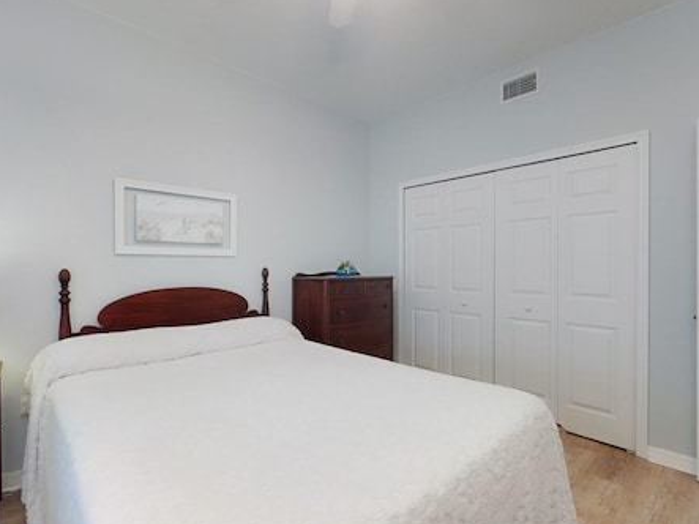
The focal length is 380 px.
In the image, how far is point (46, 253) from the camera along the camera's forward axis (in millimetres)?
2048

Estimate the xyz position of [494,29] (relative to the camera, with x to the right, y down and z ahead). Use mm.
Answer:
(912, -1486, 2568)

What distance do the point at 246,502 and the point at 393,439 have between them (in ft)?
1.58

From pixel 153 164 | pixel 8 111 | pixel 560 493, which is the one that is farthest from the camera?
pixel 153 164

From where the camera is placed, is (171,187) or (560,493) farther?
(171,187)

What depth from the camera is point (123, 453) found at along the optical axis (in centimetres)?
101

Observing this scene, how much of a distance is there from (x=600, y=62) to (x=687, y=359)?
6.32ft

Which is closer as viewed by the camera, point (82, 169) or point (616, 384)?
point (82, 169)

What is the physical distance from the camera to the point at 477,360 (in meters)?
3.27

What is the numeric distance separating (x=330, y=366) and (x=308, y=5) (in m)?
2.04

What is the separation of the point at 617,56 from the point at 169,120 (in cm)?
295

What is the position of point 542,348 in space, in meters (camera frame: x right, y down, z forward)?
(1.40, 0.64, 2.94)

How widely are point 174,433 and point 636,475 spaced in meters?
2.52

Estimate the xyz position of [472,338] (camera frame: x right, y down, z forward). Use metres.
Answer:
(1.02, 0.65, 3.31)

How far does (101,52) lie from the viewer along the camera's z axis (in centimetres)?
226

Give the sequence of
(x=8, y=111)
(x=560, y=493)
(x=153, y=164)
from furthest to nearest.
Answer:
1. (x=153, y=164)
2. (x=8, y=111)
3. (x=560, y=493)

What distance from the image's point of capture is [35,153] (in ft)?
6.62

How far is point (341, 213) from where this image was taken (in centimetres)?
374

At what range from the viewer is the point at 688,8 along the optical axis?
2378mm

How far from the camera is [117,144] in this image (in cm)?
230

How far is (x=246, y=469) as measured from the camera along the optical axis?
37.9 inches

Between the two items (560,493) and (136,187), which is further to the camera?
(136,187)

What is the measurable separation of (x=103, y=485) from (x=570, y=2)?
3.13m
